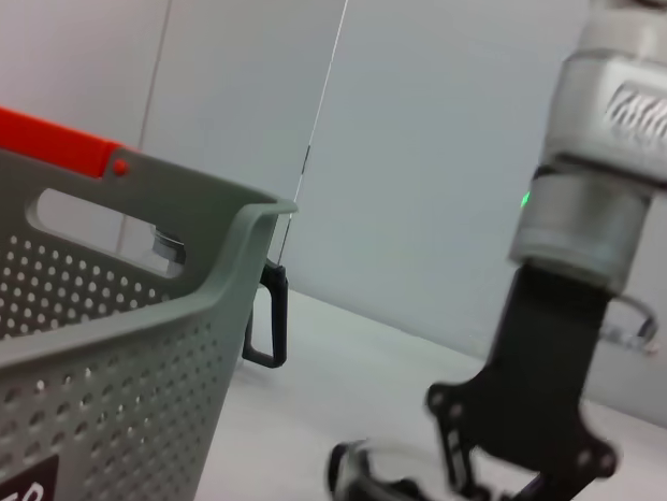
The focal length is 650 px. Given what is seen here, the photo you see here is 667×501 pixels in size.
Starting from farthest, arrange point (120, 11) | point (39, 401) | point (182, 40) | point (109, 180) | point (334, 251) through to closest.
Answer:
point (334, 251) → point (182, 40) → point (120, 11) → point (109, 180) → point (39, 401)

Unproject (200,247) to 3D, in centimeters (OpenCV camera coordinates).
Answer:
(-7.3, -0.1, 35.6)

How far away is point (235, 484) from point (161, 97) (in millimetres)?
364

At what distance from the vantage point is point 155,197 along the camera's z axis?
0.367m

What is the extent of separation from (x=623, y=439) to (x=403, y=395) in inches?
10.14

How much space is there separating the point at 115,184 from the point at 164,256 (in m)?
0.180

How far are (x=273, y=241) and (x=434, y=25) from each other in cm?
37.3

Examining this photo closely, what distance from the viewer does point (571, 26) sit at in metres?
0.814

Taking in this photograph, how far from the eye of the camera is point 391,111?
0.896 meters

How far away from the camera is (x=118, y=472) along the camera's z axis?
0.785 ft

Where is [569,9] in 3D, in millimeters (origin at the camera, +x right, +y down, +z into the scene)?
(288, -295, 813)

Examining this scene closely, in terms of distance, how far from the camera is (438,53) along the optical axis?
0.868 meters

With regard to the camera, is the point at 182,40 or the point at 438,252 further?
the point at 438,252

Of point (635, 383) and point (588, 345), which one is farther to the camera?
point (635, 383)

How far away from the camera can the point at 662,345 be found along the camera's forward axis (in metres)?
0.805

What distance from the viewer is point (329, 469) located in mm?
459

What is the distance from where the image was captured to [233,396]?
1.790 feet

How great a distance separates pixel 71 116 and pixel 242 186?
246mm

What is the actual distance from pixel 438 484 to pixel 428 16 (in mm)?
614

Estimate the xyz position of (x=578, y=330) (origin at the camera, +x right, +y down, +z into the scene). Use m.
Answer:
(0.124, 0.041, 0.334)

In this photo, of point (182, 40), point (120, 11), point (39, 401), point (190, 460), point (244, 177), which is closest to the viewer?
point (39, 401)

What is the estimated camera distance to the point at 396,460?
511 millimetres

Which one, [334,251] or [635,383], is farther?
[334,251]
